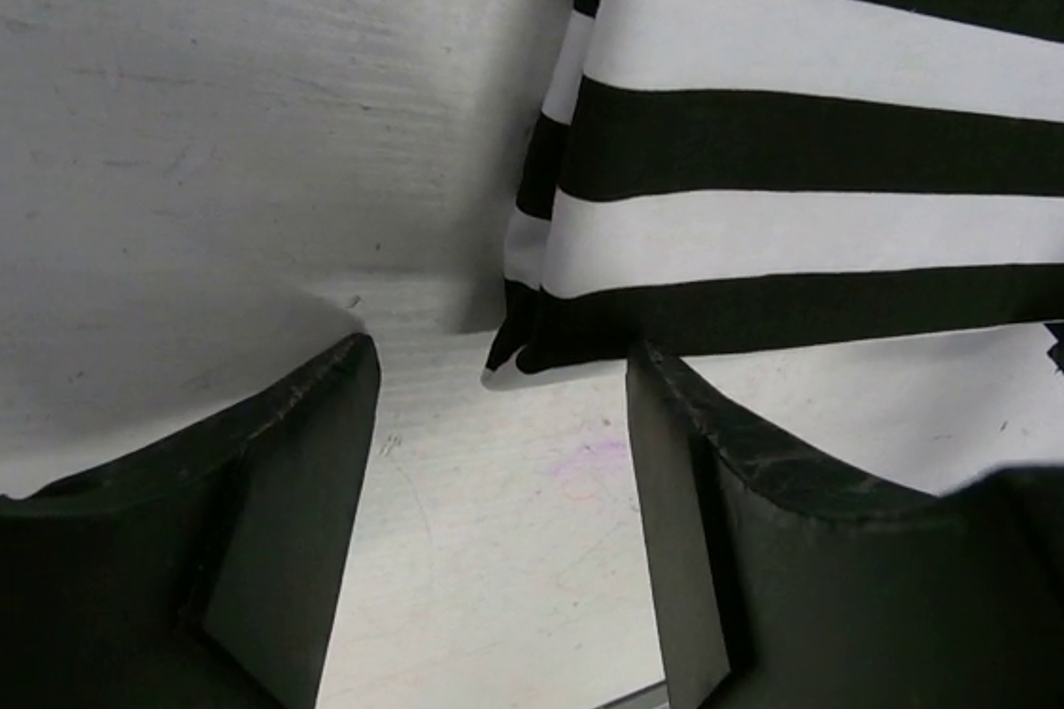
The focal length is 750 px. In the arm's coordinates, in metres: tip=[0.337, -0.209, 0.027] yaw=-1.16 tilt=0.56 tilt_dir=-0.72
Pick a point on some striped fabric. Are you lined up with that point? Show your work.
Striped fabric: pixel (843, 116)
Where the gripper would land: (497, 353)
Error right in the picture ≈ 0.078 m
Error up in the picture ≈ 0.037 m
Picture right, in the arm's axes = (cos(yaw), sin(yaw)) = (cos(-1.16), sin(-1.16)) = (0.399, -0.917)
Picture up, in the arm's axes = (-sin(yaw), cos(yaw)) = (0.917, 0.399)
Move = error right × picture right + error up × picture up = 0.078 × (0.399, -0.917) + 0.037 × (0.917, 0.399) = (0.065, -0.057) m
New position = tip + move = (0.337, -0.209) + (0.065, -0.057) = (0.402, -0.266) m
Distance to move = √(0.065² + (-0.057)²) = 0.086 m
Lined up (within 0.02 m)? 0.086 ≥ 0.02, so no
